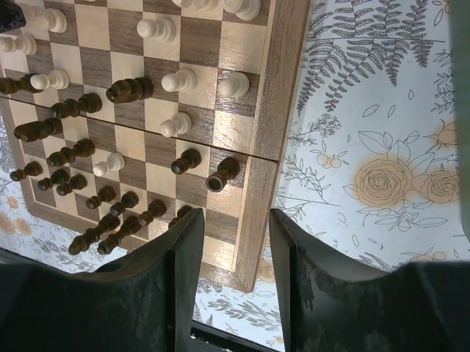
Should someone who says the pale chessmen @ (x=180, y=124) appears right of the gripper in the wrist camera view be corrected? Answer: yes
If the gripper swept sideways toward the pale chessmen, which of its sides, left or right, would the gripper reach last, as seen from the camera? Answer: left
